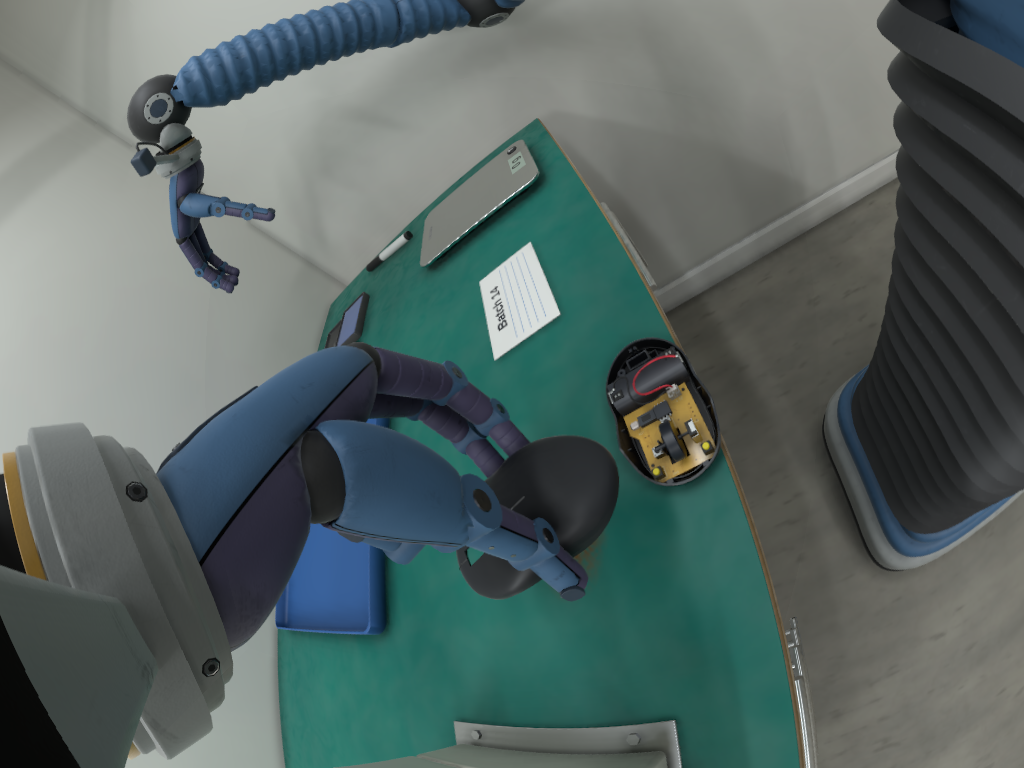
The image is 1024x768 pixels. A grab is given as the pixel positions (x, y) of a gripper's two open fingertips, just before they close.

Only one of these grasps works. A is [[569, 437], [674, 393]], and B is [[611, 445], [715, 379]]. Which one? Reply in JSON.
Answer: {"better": "B", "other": "finger_hits_object"}

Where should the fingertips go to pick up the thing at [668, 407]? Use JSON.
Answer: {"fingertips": [[606, 436], [721, 377]]}

